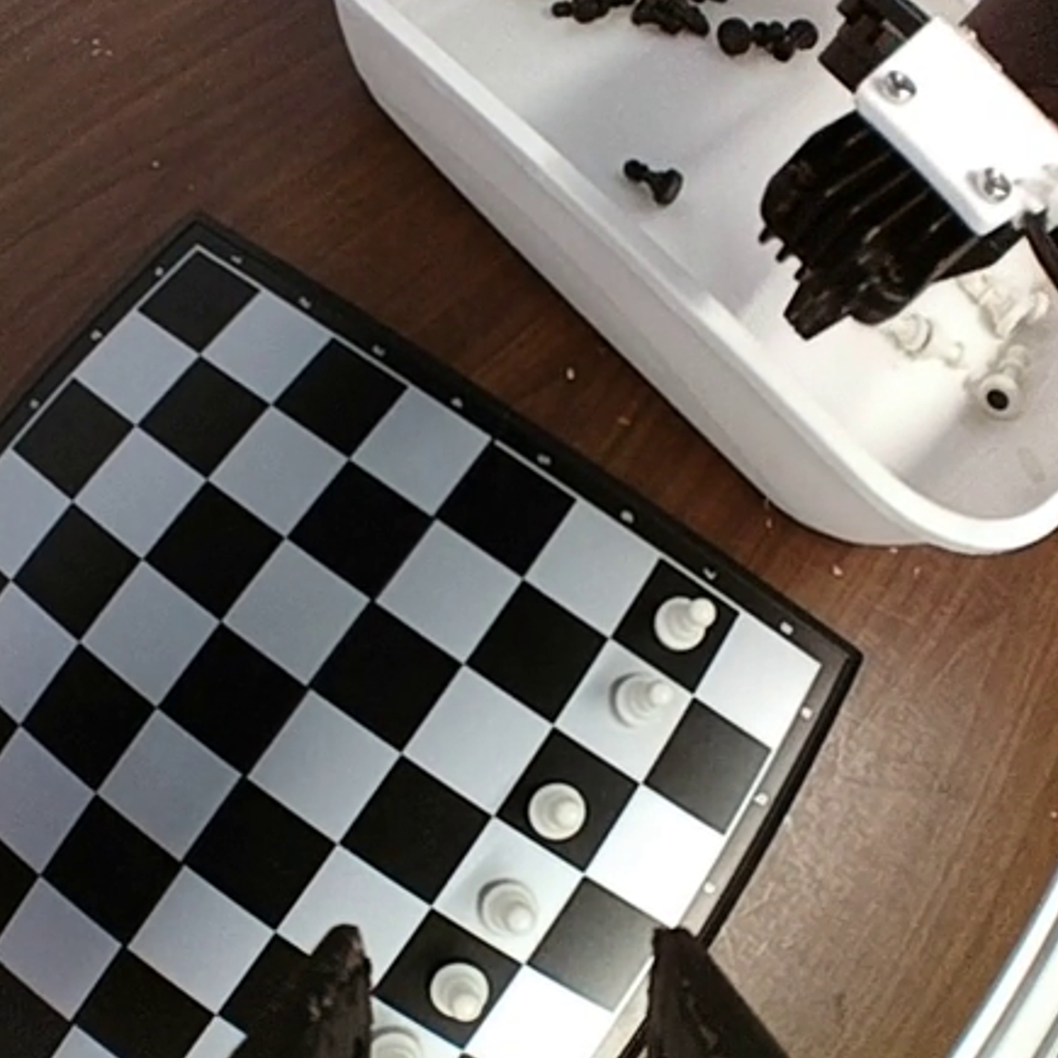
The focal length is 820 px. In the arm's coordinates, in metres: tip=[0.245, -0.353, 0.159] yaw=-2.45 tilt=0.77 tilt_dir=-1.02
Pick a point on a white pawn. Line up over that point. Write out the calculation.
White pawn: pixel (640, 699)
Where the gripper would land: (444, 886)
Error right in the image ≈ 0.053 m
Error up in the image ≈ 0.053 m
Image right, in the arm's axes = (cos(yaw), sin(yaw)) = (cos(-2.45), sin(-2.45)) = (-0.770, -0.638)
Image up, in the arm's axes = (-sin(yaw), cos(yaw)) = (0.638, -0.770)
Move = error right × image right + error up × image up = 0.053 × (-0.770, -0.638) + 0.053 × (0.638, -0.770) = (-0.007, -0.075) m
Goal = tip + move = (0.245, -0.353) + (-0.007, -0.075) = (0.238, -0.428) m
Distance to move = √((-0.007)² + (-0.075)²) = 0.075 m
Lined up already (within 0.02 m)? 0.075 ≥ 0.02, so no
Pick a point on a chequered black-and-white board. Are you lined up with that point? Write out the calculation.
Chequered black-and-white board: pixel (220, 677)
Where the gripper would land: (444, 886)
Error right in the image ≈ -0.066 m
Error up in the image ≈ 0.056 m
Image right, in the arm's axes = (cos(yaw), sin(yaw)) = (cos(-2.45), sin(-2.45)) = (-0.770, -0.638)
Image up, in the arm's axes = (-sin(yaw), cos(yaw)) = (0.638, -0.770)
Move = error right × image right + error up × image up = -0.066 × (-0.770, -0.638) + 0.056 × (0.638, -0.770) = (0.087, -0.001) m
Goal = tip + move = (0.245, -0.353) + (0.087, -0.001) = (0.332, -0.354) m
Distance to move = √(0.087² + (-0.001)²) = 0.087 m
Lined up (within 0.02 m)? 0.087 ≥ 0.02, so no
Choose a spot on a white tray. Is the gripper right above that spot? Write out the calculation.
White tray: pixel (954, 468)
Where the gripper would land: (444, 886)
Error right in the image ≈ 0.192 m
Error up in the image ≈ 0.145 m
Image right, in the arm's axes = (cos(yaw), sin(yaw)) = (cos(-2.45), sin(-2.45)) = (-0.770, -0.638)
Image up, in the arm's axes = (-sin(yaw), cos(yaw)) = (0.638, -0.770)
Move = error right × image right + error up × image up = 0.192 × (-0.770, -0.638) + 0.145 × (0.638, -0.770) = (-0.055, -0.234) m
Goal = tip + move = (0.245, -0.353) + (-0.055, -0.234) = (0.190, -0.587) m
Distance to move = √((-0.055)² + (-0.234)²) = 0.240 m
Lined up (within 0.02 m)? 0.240 ≥ 0.02, so no
